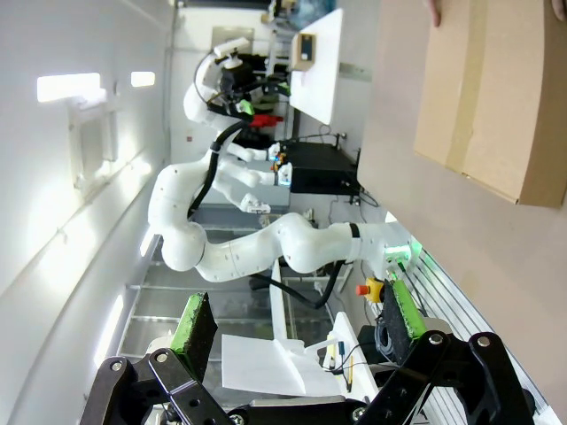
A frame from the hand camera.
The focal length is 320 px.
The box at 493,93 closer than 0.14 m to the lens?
no

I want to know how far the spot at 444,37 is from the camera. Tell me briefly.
Estimated at 0.39 m.

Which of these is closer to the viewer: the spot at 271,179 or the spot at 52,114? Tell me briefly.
The spot at 52,114 is closer.

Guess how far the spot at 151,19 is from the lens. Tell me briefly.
Looks like 3.51 m.

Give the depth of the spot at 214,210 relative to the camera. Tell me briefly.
5.77 m from the camera.

